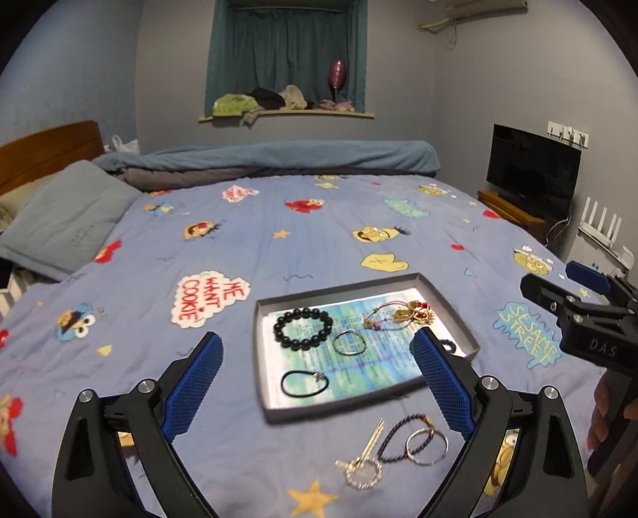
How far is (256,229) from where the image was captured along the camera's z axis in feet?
2.166

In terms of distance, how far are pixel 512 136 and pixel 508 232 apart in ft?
3.432

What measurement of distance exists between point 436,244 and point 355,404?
0.476 metres

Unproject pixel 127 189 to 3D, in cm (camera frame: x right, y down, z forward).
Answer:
(-89.3, -33.3, 87.8)

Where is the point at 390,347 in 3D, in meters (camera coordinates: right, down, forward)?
(0.104, 0.129, 0.338)

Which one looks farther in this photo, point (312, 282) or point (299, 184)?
point (299, 184)

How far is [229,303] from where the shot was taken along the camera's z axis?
417 mm

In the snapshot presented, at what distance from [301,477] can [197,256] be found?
50.8 cm

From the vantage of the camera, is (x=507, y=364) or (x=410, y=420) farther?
(x=507, y=364)

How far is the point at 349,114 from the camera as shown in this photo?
6.771 feet

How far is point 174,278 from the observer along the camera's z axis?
0.465m

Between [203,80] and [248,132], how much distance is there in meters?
0.692

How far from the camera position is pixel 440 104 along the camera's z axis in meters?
1.925

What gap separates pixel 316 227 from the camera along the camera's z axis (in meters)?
0.674

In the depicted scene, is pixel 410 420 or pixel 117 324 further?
pixel 117 324

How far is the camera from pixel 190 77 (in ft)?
5.068

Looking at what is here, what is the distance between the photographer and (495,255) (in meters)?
0.543

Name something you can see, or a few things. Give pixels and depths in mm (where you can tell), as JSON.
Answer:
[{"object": "gold pin", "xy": [363, 463], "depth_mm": 196}, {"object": "shallow grey tray", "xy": [261, 362], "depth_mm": 304}, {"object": "thin silver ring", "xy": [349, 342]}, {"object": "black hair tie", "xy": [305, 382]}, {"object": "rolled blue blanket", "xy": [278, 155], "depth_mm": 1107}, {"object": "grey pillow", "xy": [72, 216]}]
